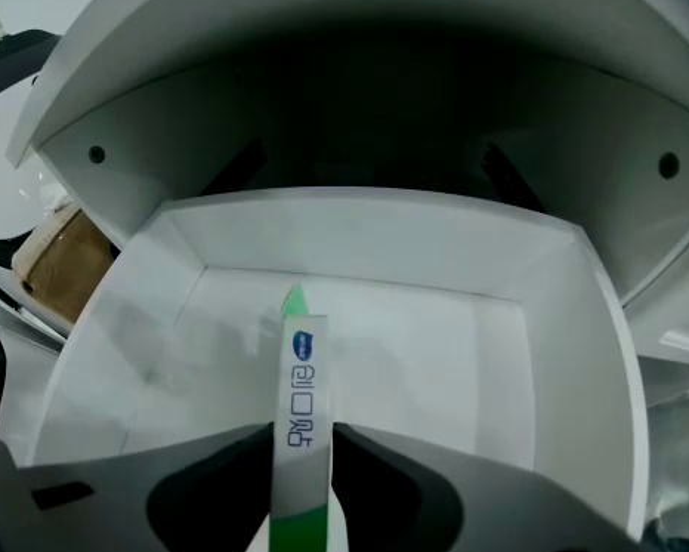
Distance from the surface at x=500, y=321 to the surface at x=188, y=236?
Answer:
26.9 cm
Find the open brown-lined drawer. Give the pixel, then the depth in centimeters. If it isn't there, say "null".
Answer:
null
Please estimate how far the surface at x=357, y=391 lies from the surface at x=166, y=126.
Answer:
28.4 cm
